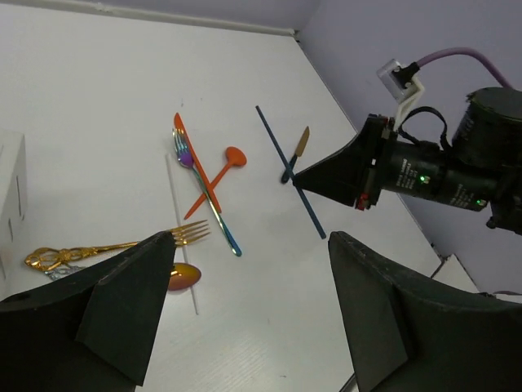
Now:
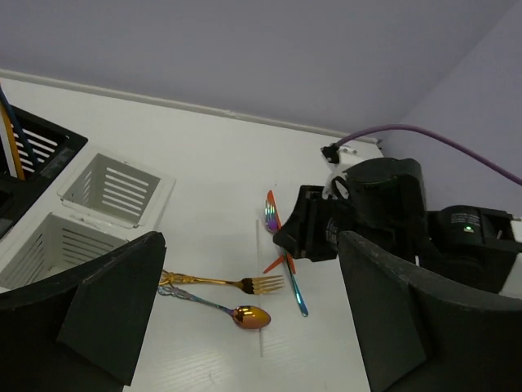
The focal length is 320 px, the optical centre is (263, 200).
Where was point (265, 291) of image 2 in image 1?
[190, 242]
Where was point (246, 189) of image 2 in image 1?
[145, 117]
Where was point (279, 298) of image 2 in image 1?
[206, 245]
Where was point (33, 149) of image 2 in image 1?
out of view
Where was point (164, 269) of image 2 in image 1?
[51, 248]
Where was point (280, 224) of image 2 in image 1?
[196, 155]
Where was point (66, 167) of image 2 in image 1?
out of view
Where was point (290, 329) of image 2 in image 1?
[224, 275]
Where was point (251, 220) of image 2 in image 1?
[158, 155]
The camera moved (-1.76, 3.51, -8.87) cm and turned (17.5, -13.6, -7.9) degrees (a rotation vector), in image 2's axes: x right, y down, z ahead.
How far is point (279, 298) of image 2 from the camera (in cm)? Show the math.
In image 1: (206, 245)
Lens distortion: small
Without the rotation = (206, 245) rotated by (-17.5, 13.6, 7.9) degrees = (268, 347)
Shift in y = 347 - 298 = 49 px
Pixels from centre = 347 - 200 = 147 px
Depth = (focal length * move down - pixels from centre * move ahead) / shift = (320 * 3.51 - 147 * (-8.87)) / 49 = (1123.2 - (-1303.89)) / 49 = 2427.09 / 49 = 49.5 cm
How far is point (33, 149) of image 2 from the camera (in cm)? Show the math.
In image 1: out of view, so can't triangulate
Estimated depth ≈ 36.6 cm
